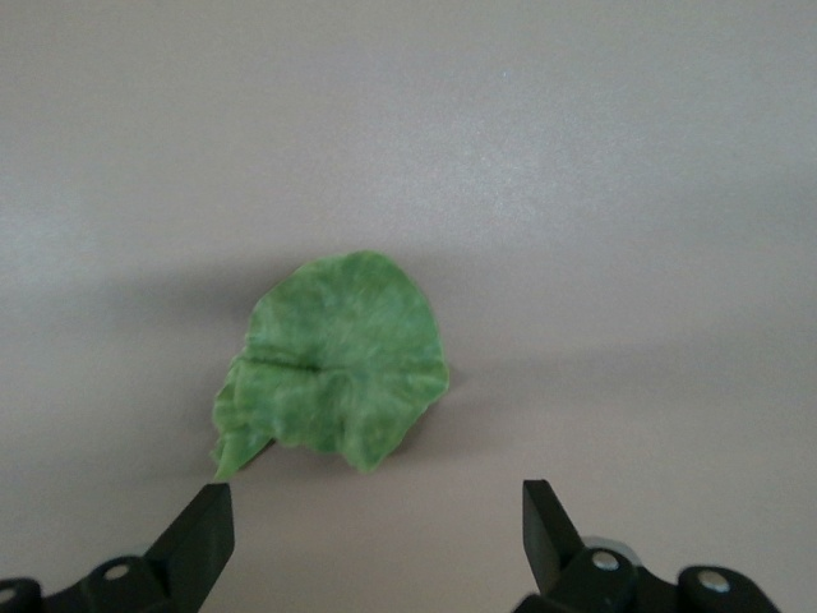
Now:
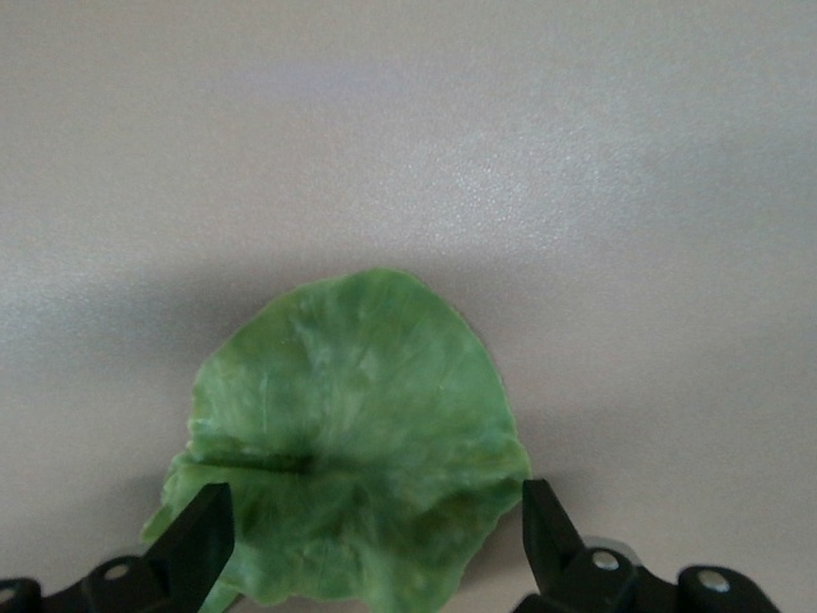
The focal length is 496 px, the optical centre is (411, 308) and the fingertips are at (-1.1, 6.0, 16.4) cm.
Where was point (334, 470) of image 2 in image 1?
[333, 368]
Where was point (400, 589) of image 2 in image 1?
[366, 437]
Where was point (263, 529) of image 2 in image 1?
[289, 401]
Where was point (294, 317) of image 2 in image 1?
[314, 276]
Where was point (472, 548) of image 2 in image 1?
[411, 420]
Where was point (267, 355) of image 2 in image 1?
[297, 297]
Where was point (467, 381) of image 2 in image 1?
[415, 321]
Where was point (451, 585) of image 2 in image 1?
[396, 437]
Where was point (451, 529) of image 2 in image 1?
[398, 407]
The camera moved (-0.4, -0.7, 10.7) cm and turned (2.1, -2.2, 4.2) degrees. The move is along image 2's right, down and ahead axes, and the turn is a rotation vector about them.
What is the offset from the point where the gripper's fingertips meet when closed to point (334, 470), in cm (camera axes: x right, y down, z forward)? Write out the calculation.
Same point in image 1: (333, 368)
Lens distortion: small
Without the rotation = (333, 368) rotated by (-2.1, 2.2, -4.2) degrees = (357, 391)
Disparity in y = 391 - 470 = -79 px
Pixels from centre = 391 - 308 = 83 px
Depth = (focal length · move down - pixels from centre · move ahead) / disparity = (496 · (-0.7) - 83 · 10.7) / (-79) = (-347.2 - 888.1) / (-79) = -1235.3 / (-79) = 15.6 cm
Right of the camera = (x - centre x) · depth / focal length = (334 - 411) · 15.6 / 496 = -2.4 cm
Down from the camera = (y - centre y) · depth / focal length = (470 - 308) · 15.6 / 496 = 5.1 cm
From the fingertips = (right, down, depth) - fingertips = (-2.4, 5.1, 15.6) - (-1.1, 6.0, 16.4) = (-1.3, -0.9, -0.8) cm
Between the fingers? yes
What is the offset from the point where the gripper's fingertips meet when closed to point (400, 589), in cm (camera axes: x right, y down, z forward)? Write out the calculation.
Same point in image 1: (366, 437)
Lens distortion: small
Without the rotation = (366, 437) rotated by (-2.1, 2.2, -4.2) degrees = (395, 459)
Disparity in y = 459 - 589 = -130 px
Pixels from centre = 459 - 308 = 151 px
Depth = (focal length · move down - pixels from centre · move ahead) / disparity = (496 · (-0.7) - 151 · 10.7) / (-130) = (-347.2 - 1615.7) / (-130) = -1962.9 / (-130) = 15.1 cm
Right of the camera = (x - centre x) · depth / focal length = (400 - 411) · 15.1 / 496 = -0.3 cm
Down from the camera = (y - centre y) · depth / focal length = (589 - 308) · 15.1 / 496 = 8.6 cm
From the fingertips = (right, down, depth) - fingertips = (-0.3, 8.6, 15.1) - (-1.1, 6.0, 16.4) = (0.8, 2.6, -1.3) cm
Between the fingers? no
